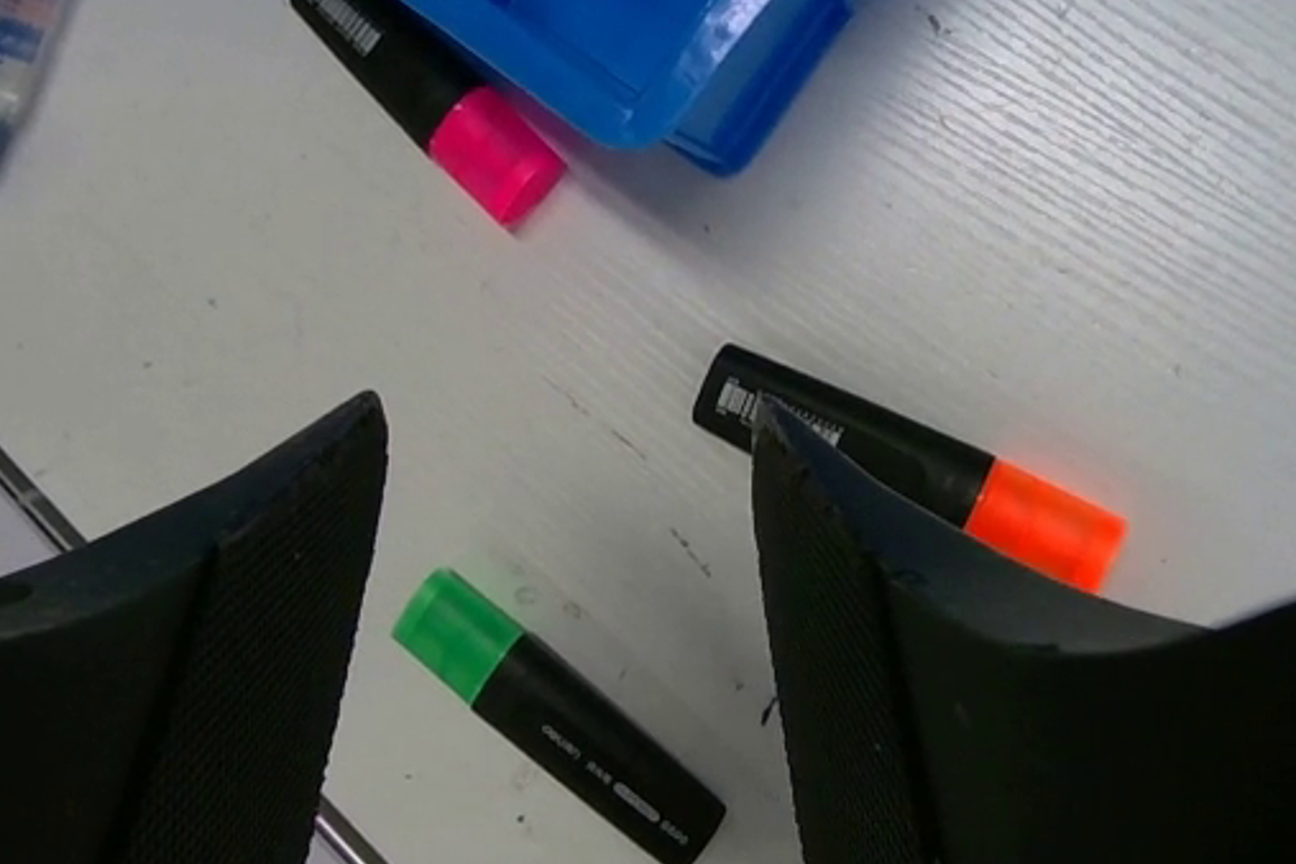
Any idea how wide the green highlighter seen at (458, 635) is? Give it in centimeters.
Approx. 2.6 cm
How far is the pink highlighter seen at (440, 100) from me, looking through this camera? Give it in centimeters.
Approx. 28.5 cm
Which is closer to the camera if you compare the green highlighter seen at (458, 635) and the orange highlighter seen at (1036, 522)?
The orange highlighter
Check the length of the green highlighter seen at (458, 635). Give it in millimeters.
Approx. 104 mm
